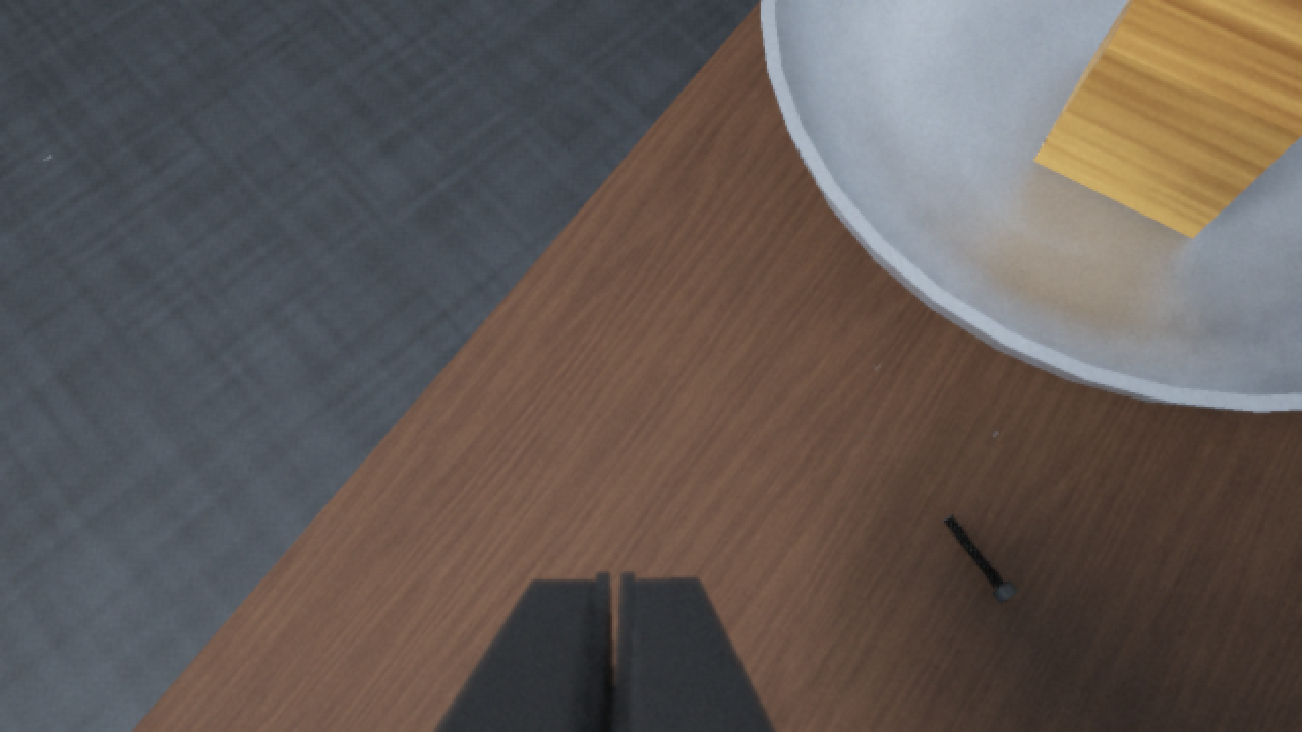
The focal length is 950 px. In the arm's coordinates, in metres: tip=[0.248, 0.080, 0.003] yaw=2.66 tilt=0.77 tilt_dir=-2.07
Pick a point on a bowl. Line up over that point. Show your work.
Bowl: pixel (1018, 226)
Where the gripper would land if lowered straight down: (635, 688)
Offset right in the picture ≈ 0.092 m
Offset up in the picture ≈ 0.102 m
Picture right, in the arm's axes = (cos(yaw), sin(yaw)) = (cos(2.66), sin(2.66)) = (-0.886, 0.463)
Picture up, in the arm's axes = (-sin(yaw), cos(yaw)) = (-0.463, -0.886)
Move = offset right × picture right + offset up × picture up = 0.092 × (-0.886, 0.463) + 0.102 × (-0.463, -0.886) = (-0.129, -0.048) m
New position = tip + move = (0.248, 0.080) + (-0.129, -0.048) = (0.119, 0.032) m
Distance to move = √((-0.129)² + (-0.048)²) = 0.138 m
Already lined up (within 0.02 m)? 0.138 ≥ 0.02, so no
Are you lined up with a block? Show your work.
Block: pixel (1182, 106)
Where the gripper would land if lowered straight down: (635, 688)
Offset right in the picture ≈ 0.115 m
Offset up in the picture ≈ 0.110 m
Picture right, in the arm's axes = (cos(yaw), sin(yaw)) = (cos(2.66), sin(2.66)) = (-0.886, 0.463)
Picture up, in the arm's axes = (-sin(yaw), cos(yaw)) = (-0.463, -0.886)
Move = offset right × picture right + offset up × picture up = 0.115 × (-0.886, 0.463) + 0.110 × (-0.463, -0.886) = (-0.153, -0.044) m
New position = tip + move = (0.248, 0.080) + (-0.153, -0.044) = (0.095, 0.036) m
Distance to move = √((-0.153)² + (-0.044)²) = 0.159 m
Lined up (within 0.02 m)? 0.159 ≥ 0.02, so no
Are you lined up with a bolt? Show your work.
Bolt: pixel (991, 574)
Where the gripper would land if lowered straight down: (635, 688)
Offset right in the picture ≈ 0.074 m
Offset up in the picture ≈ 0.021 m
Picture right, in the arm's axes = (cos(yaw), sin(yaw)) = (cos(2.66), sin(2.66)) = (-0.886, 0.463)
Picture up, in the arm's axes = (-sin(yaw), cos(yaw)) = (-0.463, -0.886)
Move = offset right × picture right + offset up × picture up = 0.074 × (-0.886, 0.463) + 0.021 × (-0.463, -0.886) = (-0.075, 0.016) m
New position = tip + move = (0.248, 0.080) + (-0.075, 0.016) = (0.173, 0.096) m
Distance to move = √((-0.075)² + 0.016²) = 0.077 m
Lined up (within 0.02 m)? 0.077 ≥ 0.02, so no
